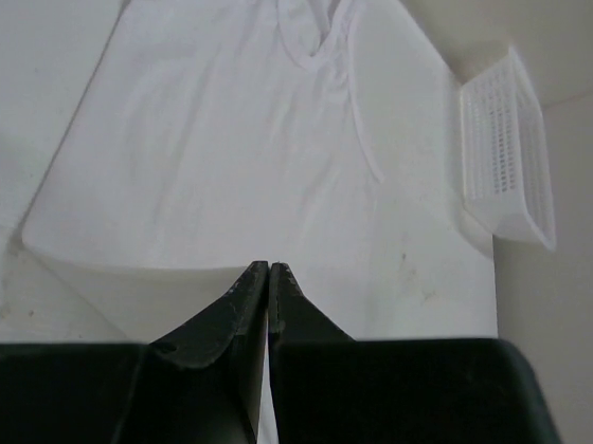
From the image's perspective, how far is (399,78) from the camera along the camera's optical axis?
2.058ft

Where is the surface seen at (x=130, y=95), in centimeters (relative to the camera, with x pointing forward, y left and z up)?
(28.7, 11.7, 8.9)

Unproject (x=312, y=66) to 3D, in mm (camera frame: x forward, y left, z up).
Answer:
(459, -18, 173)

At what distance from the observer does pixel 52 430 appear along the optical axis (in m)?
0.03

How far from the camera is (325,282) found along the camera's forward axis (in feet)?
1.39

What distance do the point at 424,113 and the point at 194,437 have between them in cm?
69.4

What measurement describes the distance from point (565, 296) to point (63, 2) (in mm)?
893

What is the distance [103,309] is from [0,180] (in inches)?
3.71

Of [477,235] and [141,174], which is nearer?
[141,174]

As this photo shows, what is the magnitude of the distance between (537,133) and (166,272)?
2.959ft

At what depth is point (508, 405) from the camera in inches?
1.20

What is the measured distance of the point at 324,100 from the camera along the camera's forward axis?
466 mm

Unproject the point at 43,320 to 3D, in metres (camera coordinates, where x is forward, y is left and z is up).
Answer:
(0.226, 0.143, -0.056)

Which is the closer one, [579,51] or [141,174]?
[141,174]

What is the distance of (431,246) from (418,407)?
2.057ft

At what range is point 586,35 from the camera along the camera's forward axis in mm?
737

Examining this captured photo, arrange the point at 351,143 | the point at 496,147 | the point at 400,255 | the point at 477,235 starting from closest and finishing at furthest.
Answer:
the point at 351,143 < the point at 400,255 < the point at 496,147 < the point at 477,235

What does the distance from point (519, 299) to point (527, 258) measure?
0.09 meters

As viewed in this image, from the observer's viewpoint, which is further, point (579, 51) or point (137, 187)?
point (579, 51)

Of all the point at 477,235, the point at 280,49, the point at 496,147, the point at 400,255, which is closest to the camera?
the point at 280,49

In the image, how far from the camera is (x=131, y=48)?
29.3 centimetres

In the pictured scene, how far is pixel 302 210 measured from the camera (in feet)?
1.34

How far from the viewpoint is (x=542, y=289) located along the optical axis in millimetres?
819
